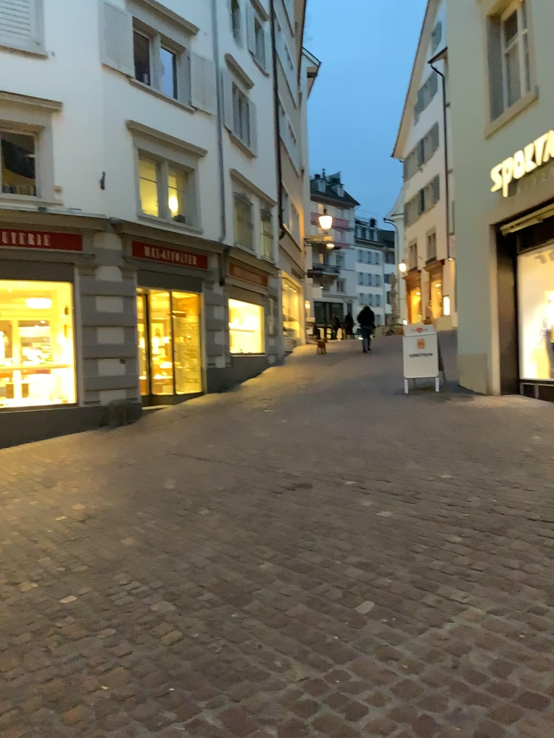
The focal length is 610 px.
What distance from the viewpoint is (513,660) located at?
7.15 ft

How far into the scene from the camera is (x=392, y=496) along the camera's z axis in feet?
14.0

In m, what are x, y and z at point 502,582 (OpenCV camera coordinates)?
(1.03, 1.01, 2.78)

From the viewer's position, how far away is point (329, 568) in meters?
3.21

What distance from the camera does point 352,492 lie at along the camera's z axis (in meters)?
4.47

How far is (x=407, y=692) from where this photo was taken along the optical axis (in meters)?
2.08

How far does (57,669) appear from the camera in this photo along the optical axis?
2578 mm

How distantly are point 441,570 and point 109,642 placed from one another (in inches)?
62.4

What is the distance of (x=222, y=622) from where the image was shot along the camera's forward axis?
9.09 ft

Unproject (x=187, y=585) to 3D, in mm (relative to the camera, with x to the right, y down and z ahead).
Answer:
(-467, 1187, 3240)

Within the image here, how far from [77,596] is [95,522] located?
4.77 ft

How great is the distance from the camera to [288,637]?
2.56 metres

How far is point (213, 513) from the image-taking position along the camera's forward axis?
4488mm

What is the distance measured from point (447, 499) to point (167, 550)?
72.9 inches

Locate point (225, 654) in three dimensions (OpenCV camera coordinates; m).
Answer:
(-0.21, 1.19, 2.49)
